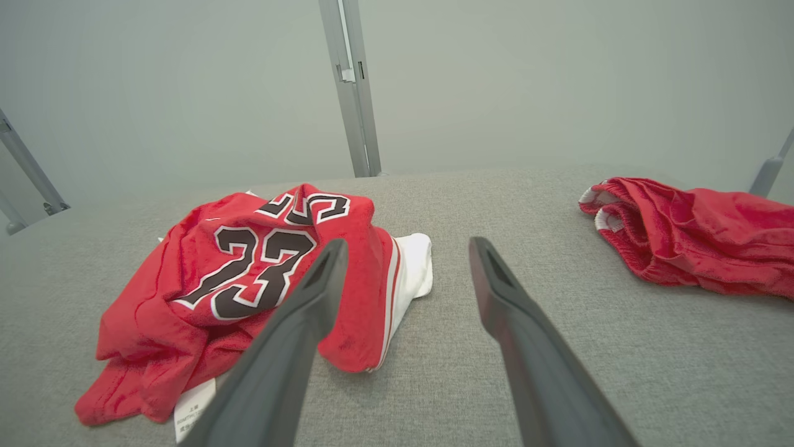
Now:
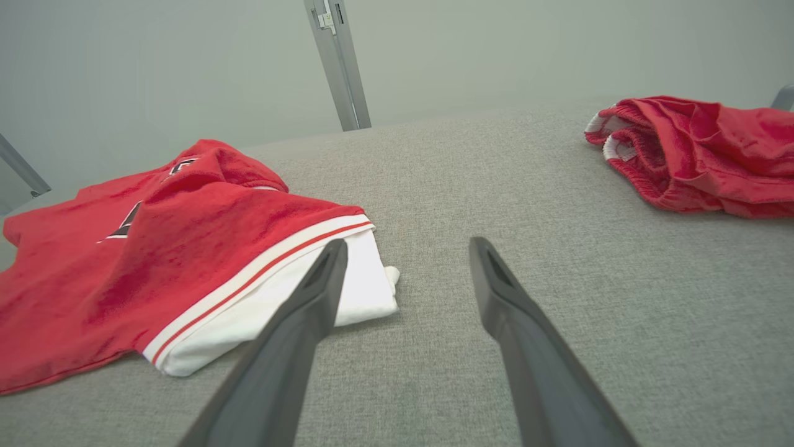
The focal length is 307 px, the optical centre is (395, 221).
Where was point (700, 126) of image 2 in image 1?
[678, 211]
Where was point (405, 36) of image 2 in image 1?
[419, 93]
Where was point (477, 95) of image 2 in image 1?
[481, 149]
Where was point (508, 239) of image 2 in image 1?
hidden
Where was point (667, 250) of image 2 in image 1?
[648, 320]
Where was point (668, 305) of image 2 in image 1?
[647, 372]
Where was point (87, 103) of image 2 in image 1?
[115, 127]
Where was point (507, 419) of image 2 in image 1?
out of view
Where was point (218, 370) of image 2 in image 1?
hidden
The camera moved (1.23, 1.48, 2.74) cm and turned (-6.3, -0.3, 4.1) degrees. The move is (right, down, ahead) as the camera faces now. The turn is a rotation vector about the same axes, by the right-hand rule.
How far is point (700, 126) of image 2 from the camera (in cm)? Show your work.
Same point in image 1: (678, 211)
Lens distortion: too large to triangulate
Estimated depth ≈ 19.3 cm
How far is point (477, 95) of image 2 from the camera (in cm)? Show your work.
Same point in image 1: (481, 149)
Lens distortion: small
Corrected for the turn = (481, 149) rotated by (6.3, 0.3, -4.1) degrees = (479, 106)
Parallax in y = 106 - 95 = 11 px
Pixels from centre = 106 - 221 = -115 px
Depth = (focal length × move down - pixels from centre × move ahead) / parallax = (307 × 1.48 - (-115) × 2.74) / 11 = (454.36 - (-315.1)) / 11 = 769.46 / 11 = 70.0 cm
